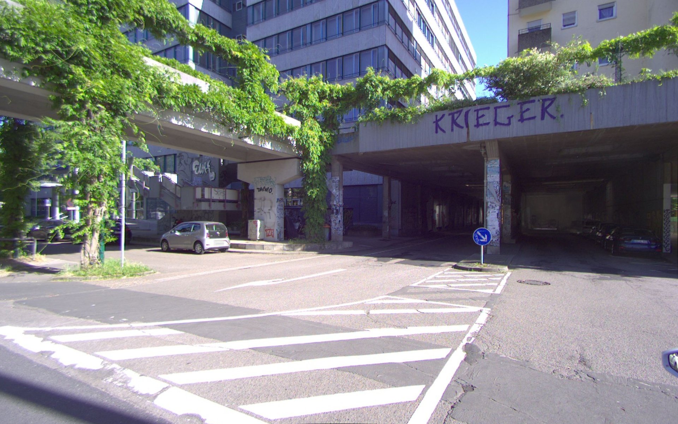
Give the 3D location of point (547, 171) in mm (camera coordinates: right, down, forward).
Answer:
(16592, -3339, 28030)

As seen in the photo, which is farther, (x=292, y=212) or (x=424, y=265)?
(x=292, y=212)

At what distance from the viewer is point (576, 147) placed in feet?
59.9

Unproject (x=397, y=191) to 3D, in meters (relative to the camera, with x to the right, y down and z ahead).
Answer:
(4.75, -1.86, 29.38)

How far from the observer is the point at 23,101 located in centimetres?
1142

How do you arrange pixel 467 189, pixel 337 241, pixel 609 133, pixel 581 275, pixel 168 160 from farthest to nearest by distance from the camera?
pixel 467 189 > pixel 168 160 > pixel 337 241 > pixel 609 133 > pixel 581 275

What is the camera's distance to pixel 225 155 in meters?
19.0

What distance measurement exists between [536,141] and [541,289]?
32.2 feet

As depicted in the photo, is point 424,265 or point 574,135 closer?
point 424,265

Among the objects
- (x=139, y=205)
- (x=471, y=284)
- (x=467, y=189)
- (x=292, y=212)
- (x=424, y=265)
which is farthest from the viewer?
(x=467, y=189)

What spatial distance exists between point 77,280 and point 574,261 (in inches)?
651

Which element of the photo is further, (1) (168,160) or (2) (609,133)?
(1) (168,160)

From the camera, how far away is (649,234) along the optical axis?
16.4 metres

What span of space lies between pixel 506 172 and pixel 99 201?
835 inches

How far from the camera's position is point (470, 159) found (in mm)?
20869

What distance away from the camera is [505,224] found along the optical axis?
22.2 metres

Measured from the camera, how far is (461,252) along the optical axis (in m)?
17.0

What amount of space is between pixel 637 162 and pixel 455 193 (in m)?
27.3

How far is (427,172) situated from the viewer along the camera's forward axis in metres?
28.0

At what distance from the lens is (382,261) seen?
13562mm

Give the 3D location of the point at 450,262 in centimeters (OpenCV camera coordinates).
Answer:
(416, 176, 1331)

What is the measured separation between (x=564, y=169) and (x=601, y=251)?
10.7m

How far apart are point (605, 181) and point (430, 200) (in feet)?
51.9
